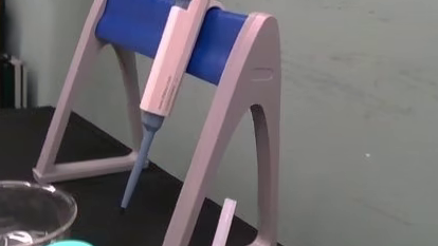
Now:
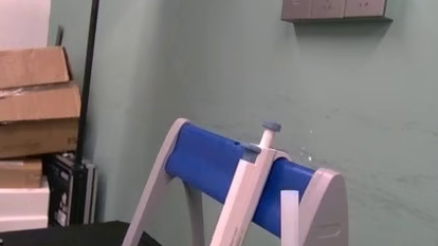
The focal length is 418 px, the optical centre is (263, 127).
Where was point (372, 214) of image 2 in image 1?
[308, 94]
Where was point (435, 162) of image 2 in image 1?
[369, 39]
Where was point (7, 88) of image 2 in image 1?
out of view
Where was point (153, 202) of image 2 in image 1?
[84, 69]
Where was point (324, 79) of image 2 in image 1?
out of view
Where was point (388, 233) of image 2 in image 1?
[322, 111]
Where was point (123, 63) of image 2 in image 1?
out of view
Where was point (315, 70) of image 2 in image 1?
out of view
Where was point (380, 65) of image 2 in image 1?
out of view
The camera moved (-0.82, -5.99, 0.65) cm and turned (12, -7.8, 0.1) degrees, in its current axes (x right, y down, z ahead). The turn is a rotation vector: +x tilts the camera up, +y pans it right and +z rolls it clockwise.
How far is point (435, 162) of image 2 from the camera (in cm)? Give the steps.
Match in image 1: (369, 39)
Lens distortion: small
With the camera's turn undone = (369, 39) rotated by (-12, 7.8, -0.1) degrees = (429, 126)
Disparity in y = 126 - 162 = -36 px
Pixels from centre = 126 - 127 = -1 px
Depth = (focal length * move down - pixels from centre * move ahead) / disparity = (418 * (-5.99) - (-1) * 0.65) / (-36) = (-2503.82 - (-0.65)) / (-36) = -2503.17 / (-36) = 69.5 cm
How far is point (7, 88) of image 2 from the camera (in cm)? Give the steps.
Match in image 1: out of view, so can't triangulate
Estimated depth: about 165.3 cm
